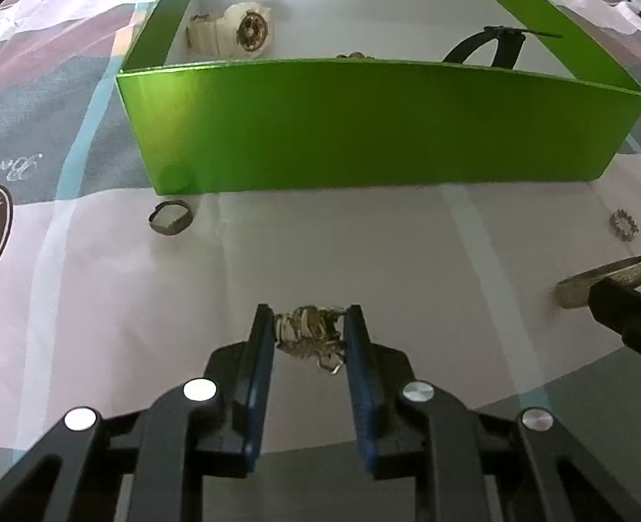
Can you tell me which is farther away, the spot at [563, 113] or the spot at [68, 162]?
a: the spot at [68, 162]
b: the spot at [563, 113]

a

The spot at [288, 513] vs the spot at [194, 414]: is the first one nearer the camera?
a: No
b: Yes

a

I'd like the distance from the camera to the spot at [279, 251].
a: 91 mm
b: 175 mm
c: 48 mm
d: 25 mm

b

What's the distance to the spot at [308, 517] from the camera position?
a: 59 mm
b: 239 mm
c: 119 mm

c

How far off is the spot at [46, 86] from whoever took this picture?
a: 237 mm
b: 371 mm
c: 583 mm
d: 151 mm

a

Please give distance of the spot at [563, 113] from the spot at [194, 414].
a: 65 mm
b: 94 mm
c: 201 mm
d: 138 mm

c

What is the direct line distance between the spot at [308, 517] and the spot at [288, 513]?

7 mm.

